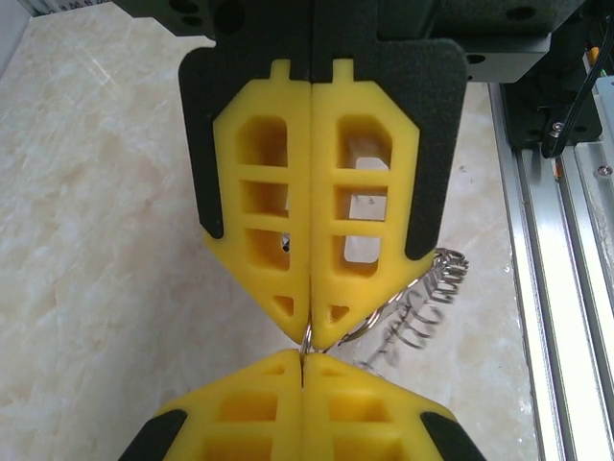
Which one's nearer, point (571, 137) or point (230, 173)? point (230, 173)
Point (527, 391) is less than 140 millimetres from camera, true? no
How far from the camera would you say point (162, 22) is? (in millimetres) 91 millimetres
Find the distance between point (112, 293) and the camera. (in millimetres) 382 millimetres
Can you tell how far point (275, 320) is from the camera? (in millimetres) 91 millimetres
